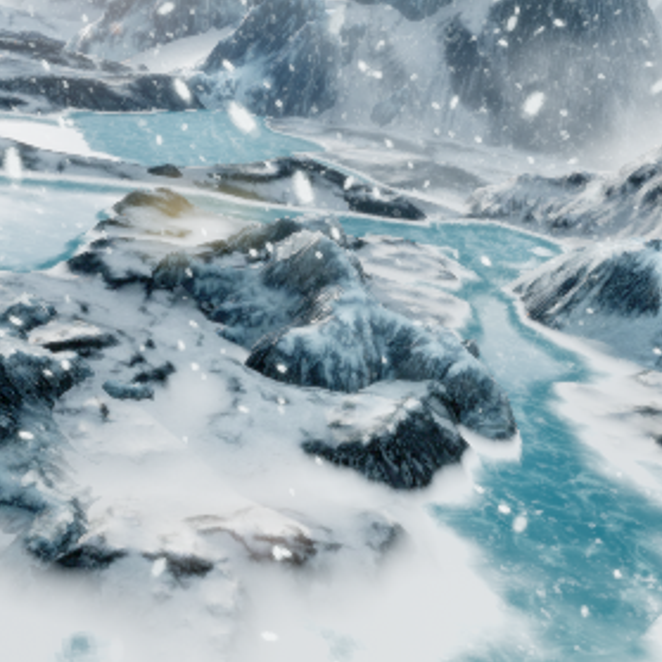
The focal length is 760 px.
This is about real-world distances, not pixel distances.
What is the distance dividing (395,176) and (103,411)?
18604mm

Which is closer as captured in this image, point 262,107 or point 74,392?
point 74,392

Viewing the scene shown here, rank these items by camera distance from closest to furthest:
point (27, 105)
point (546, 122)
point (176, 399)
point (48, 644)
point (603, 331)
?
point (48, 644) → point (176, 399) → point (603, 331) → point (27, 105) → point (546, 122)

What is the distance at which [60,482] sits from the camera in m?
5.45

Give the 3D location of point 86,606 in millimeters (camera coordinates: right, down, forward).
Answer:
(-1521, 1704, 4487)

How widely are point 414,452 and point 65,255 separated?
263 inches

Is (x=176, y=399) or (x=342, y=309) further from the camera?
(x=342, y=309)

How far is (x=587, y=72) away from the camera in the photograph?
41.1 m

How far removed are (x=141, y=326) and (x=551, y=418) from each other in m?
4.95

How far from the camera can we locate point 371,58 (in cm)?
4083

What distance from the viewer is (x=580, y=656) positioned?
5.69 metres

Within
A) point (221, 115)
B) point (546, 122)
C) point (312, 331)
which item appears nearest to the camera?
point (312, 331)

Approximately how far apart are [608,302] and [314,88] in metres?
28.9

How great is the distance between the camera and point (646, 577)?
22.5 ft

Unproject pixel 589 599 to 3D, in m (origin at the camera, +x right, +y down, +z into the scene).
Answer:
(2.00, 2.14, 6.39)

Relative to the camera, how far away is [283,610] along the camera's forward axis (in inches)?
196

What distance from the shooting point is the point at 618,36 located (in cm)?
4276

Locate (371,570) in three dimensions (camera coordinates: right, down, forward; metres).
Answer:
(0.26, 1.72, 5.51)

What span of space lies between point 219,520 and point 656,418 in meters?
5.92

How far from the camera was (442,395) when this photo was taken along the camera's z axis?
8185 mm

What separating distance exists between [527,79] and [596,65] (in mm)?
3596

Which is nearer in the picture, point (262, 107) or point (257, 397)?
point (257, 397)

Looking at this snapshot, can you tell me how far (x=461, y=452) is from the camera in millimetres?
7496
